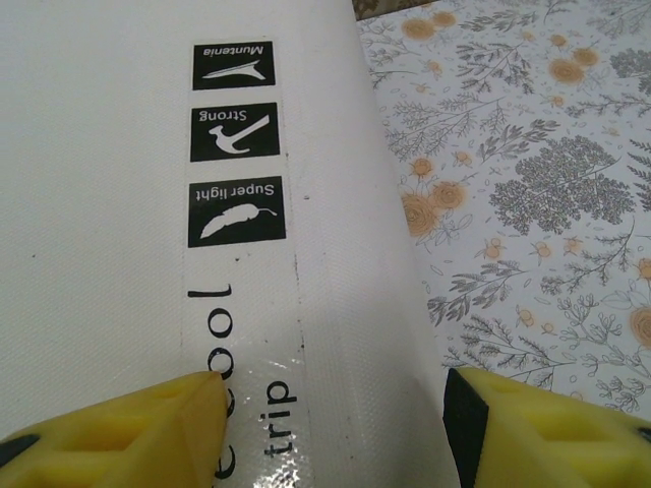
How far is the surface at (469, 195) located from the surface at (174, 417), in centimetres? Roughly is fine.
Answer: About 36 centimetres.
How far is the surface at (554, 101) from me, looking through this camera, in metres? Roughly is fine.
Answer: 0.44 metres, roughly.
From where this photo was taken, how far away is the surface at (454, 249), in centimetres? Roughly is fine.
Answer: 35 centimetres from the camera.
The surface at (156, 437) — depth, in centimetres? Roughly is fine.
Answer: Estimated at 6 centimetres.
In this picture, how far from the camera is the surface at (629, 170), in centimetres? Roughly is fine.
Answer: Looks like 40 centimetres.
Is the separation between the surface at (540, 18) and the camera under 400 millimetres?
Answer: No
